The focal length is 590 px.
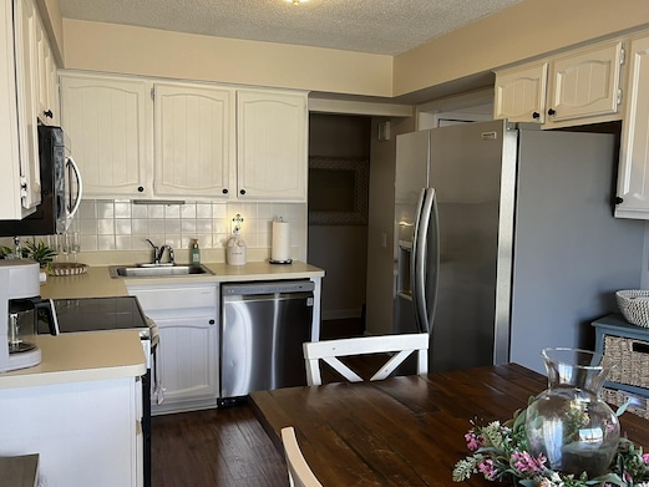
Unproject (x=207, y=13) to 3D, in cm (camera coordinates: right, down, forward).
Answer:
(-68, -134, 348)

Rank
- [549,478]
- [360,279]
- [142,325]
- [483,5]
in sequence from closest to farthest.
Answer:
[549,478] → [142,325] → [483,5] → [360,279]

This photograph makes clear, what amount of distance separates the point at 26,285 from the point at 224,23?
7.93 ft

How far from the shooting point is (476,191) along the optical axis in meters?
2.78

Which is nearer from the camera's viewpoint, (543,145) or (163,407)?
(543,145)

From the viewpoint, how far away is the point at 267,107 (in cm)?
415

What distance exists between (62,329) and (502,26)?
2.72 m

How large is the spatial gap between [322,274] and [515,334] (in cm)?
156

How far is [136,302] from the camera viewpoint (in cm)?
288

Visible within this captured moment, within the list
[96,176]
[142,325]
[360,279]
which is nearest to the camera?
[142,325]

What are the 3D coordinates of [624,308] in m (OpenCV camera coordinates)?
(1.39, 0.30, 2.66)

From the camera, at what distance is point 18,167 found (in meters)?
1.62

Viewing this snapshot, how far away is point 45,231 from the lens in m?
2.21

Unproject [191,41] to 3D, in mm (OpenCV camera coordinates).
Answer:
(-870, -1320, 3914)

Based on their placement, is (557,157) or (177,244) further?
(177,244)

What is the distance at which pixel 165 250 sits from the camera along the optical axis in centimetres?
421

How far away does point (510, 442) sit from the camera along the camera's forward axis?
1254mm

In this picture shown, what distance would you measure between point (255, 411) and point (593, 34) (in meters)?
2.29

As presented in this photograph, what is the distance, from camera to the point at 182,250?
431cm

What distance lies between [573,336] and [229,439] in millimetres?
1950

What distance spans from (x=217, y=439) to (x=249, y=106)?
2.20m

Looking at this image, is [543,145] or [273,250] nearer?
[543,145]

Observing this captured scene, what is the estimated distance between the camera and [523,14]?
311 cm
